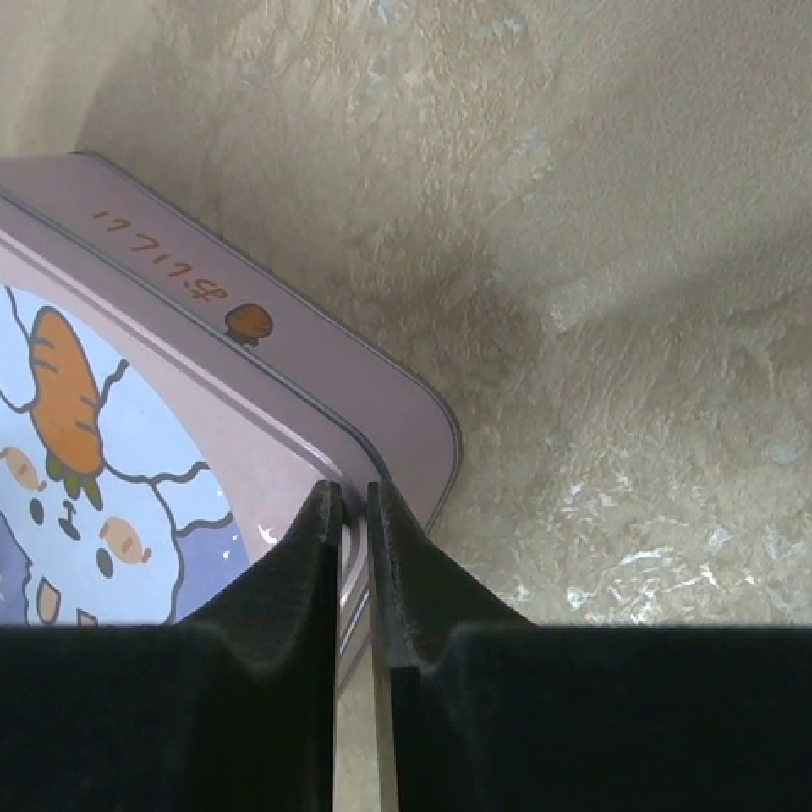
**The box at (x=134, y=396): left or right of the hand? Reply in plain English.**
From what I can see, left.

**How far ahead, along the approach direction, is the box from the gripper fingers? Roughly is fine. Reply in plain English.**
Something like 31 mm.

